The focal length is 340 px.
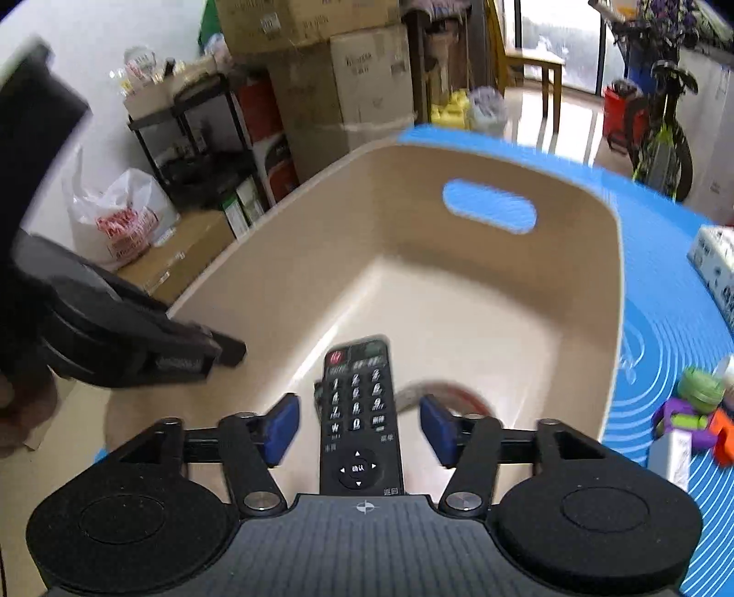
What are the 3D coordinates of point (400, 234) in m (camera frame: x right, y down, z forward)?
(0.033, -0.083, 0.310)

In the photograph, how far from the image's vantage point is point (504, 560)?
0.136ft

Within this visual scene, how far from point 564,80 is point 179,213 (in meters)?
3.069

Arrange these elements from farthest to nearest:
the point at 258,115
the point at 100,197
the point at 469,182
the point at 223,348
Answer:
the point at 258,115 > the point at 100,197 > the point at 469,182 > the point at 223,348

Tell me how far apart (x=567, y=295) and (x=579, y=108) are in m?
2.740

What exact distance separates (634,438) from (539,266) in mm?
163

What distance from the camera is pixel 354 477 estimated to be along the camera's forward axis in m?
0.178

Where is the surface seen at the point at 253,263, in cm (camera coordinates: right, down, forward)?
(-6.9, -3.7, 20.3)

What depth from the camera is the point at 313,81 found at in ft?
2.402

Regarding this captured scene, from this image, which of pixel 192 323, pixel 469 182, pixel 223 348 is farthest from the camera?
pixel 469 182

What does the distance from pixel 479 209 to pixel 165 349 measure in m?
0.364

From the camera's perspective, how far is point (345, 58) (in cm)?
67.4

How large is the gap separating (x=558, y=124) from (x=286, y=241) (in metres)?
1.989

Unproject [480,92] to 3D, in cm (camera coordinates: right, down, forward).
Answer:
(59.2, -118.5, 139.3)

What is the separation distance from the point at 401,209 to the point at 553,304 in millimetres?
156

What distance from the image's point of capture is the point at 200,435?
0.082 meters

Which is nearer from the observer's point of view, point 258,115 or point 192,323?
point 192,323

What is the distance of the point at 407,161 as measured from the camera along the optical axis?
258 millimetres

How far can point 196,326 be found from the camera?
0.169 metres

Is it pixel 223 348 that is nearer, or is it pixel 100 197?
pixel 223 348

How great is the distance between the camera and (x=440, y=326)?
0.919ft

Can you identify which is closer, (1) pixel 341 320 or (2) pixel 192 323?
(2) pixel 192 323

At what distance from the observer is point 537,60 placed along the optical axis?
120.1cm
